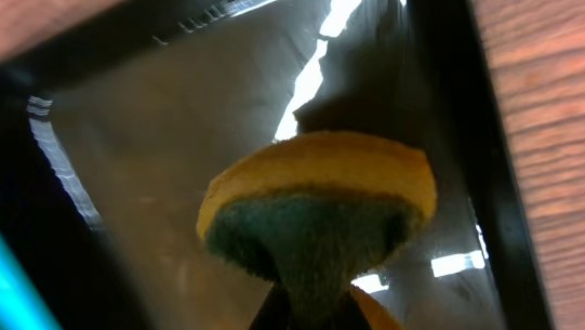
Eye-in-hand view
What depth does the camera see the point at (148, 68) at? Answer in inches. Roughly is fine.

Approximately 6 in.

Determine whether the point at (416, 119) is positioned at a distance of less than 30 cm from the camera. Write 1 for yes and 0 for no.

1

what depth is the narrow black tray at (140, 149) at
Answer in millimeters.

Maybe 165 mm.

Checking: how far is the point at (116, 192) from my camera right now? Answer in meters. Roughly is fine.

Estimated at 0.17 m.

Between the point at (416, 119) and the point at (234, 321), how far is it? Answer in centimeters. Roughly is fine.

14 cm or so.

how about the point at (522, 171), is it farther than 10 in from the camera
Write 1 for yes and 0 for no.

0

